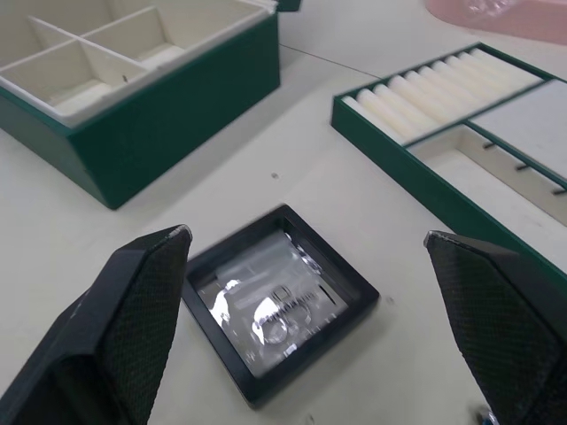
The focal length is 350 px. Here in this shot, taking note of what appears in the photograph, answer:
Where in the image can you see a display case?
[275,300]

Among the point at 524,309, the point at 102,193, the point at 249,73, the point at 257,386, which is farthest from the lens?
the point at 249,73

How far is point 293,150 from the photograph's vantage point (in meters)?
0.242

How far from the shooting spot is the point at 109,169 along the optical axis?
190 millimetres

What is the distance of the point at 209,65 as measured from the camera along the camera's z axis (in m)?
0.214

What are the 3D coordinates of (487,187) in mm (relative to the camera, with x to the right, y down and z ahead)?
(124, -16, 205)

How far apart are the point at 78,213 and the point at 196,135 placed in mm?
87

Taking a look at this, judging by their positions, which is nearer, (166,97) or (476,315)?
(476,315)

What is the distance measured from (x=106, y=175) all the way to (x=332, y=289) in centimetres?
13.7

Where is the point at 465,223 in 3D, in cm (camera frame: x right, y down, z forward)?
(9.8, 0.5, 18.3)

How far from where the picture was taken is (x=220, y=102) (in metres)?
0.236

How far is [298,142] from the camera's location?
0.247 meters

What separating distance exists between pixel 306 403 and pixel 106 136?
0.161m

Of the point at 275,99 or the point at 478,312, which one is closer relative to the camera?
the point at 478,312

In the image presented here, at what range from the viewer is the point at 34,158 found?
0.787ft

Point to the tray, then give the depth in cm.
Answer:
(460, 133), 22.0 cm

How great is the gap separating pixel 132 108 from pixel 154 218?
6.3 cm

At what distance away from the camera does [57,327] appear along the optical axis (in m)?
0.058

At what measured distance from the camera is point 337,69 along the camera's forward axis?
0.310 meters
